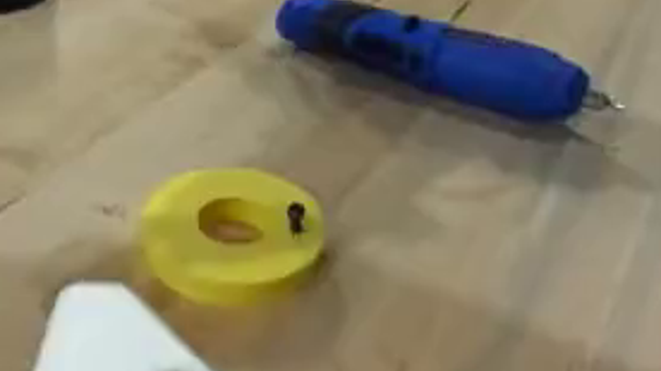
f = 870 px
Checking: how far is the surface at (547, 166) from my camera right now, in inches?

20.9in

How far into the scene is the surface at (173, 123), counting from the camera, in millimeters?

514mm

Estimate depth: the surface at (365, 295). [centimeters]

41.7cm

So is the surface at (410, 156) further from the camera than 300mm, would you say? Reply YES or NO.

YES

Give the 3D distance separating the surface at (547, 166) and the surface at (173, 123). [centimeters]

22.5cm

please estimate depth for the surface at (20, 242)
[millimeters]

411mm

